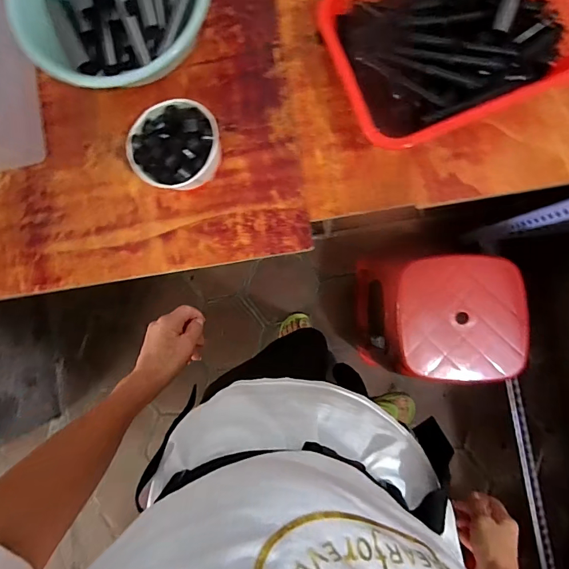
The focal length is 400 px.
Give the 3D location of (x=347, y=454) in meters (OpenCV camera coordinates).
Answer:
(0.057, 0.150, 0.370)

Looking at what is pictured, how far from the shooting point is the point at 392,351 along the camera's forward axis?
0.917m

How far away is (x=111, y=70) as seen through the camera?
24.12 inches

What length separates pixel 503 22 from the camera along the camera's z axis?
51.8 cm

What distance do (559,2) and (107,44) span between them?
0.655 meters

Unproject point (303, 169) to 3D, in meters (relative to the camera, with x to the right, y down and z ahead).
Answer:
(0.031, -0.185, 0.623)

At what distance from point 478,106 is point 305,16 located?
311 mm

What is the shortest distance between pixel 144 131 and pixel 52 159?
0.199 m

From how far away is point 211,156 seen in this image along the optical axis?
571 millimetres

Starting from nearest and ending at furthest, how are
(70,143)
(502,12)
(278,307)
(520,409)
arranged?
(502,12), (70,143), (520,409), (278,307)

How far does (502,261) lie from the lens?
0.824 metres

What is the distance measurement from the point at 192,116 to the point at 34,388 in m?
1.122

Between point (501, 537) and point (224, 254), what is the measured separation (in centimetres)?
53.3

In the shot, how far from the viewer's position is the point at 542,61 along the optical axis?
0.548 metres

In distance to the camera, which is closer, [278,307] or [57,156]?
[57,156]

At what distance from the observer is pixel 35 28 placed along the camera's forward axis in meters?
0.590

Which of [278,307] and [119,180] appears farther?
[278,307]

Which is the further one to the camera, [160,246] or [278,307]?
[278,307]

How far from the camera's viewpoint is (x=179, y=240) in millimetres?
637

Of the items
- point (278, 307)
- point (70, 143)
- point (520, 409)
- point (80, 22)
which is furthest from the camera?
point (278, 307)

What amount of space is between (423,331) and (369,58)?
0.540m

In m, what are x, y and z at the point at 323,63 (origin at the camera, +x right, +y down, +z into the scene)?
(0.063, -0.350, 0.609)

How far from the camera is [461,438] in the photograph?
1.236 metres
